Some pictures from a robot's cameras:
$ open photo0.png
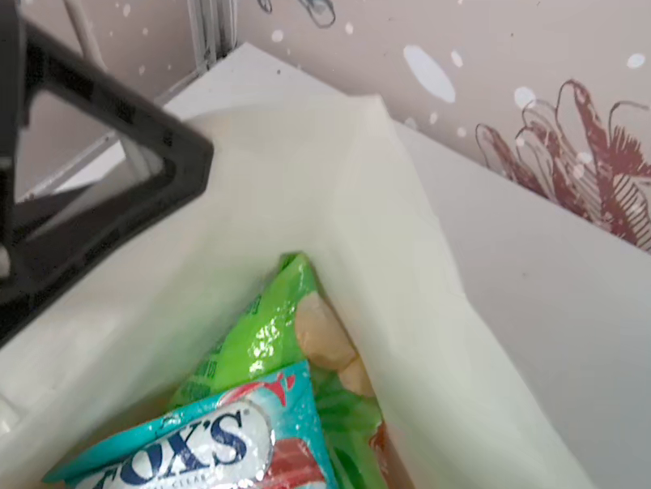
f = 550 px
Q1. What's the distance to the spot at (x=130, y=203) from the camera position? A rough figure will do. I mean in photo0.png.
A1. Around 14 cm

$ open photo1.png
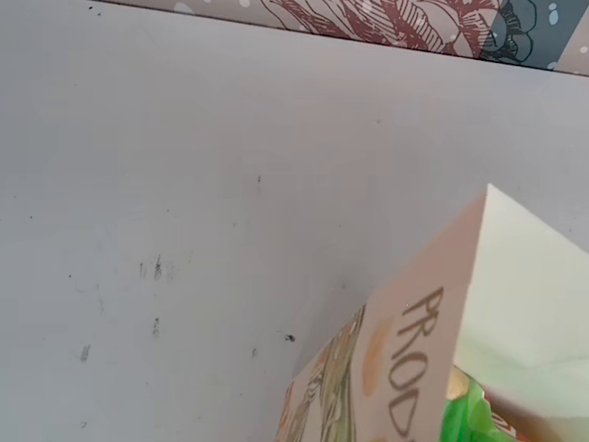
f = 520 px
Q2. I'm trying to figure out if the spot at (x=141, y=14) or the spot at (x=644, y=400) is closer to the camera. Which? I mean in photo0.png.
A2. The spot at (x=644, y=400)

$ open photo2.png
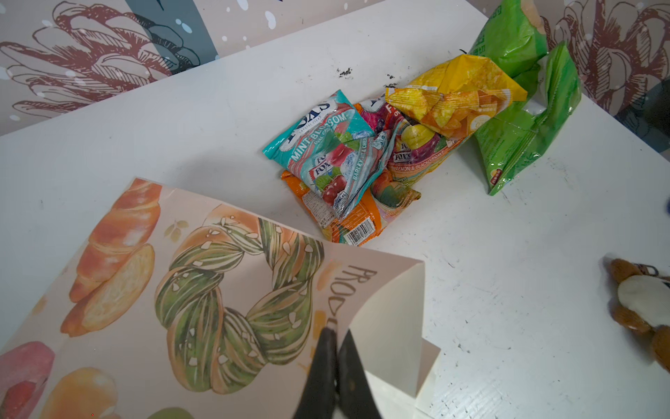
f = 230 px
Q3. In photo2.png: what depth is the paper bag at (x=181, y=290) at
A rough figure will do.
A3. Around 16 cm

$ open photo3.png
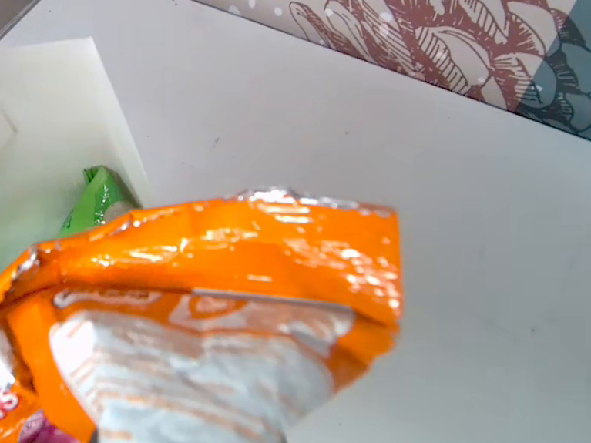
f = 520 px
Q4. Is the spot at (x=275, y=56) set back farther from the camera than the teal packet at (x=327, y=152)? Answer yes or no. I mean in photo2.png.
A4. Yes

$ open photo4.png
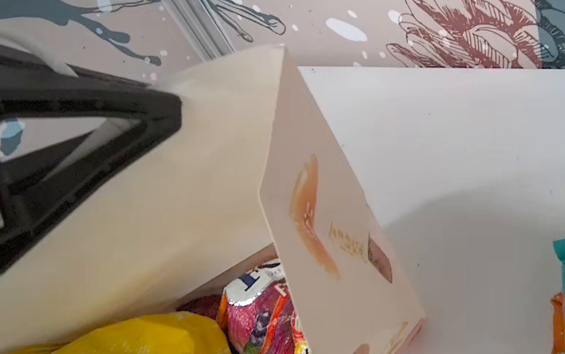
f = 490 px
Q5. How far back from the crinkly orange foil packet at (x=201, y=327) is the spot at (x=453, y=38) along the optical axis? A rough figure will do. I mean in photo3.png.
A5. Around 42 cm

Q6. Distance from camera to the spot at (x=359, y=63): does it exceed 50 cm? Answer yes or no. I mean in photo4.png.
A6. Yes

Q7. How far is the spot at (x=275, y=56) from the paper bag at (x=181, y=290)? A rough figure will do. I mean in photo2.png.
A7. Around 41 cm

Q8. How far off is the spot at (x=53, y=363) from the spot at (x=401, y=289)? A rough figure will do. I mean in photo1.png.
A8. Around 29 cm

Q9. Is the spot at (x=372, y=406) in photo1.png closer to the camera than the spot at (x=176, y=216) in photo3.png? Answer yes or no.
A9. No

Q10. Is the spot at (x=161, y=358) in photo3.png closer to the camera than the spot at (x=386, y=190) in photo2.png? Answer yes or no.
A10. Yes

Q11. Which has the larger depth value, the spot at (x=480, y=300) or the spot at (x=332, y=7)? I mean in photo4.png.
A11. The spot at (x=332, y=7)

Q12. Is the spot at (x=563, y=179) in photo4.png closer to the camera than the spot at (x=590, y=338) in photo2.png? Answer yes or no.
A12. No

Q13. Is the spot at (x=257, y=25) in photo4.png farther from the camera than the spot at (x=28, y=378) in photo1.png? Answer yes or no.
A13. Yes

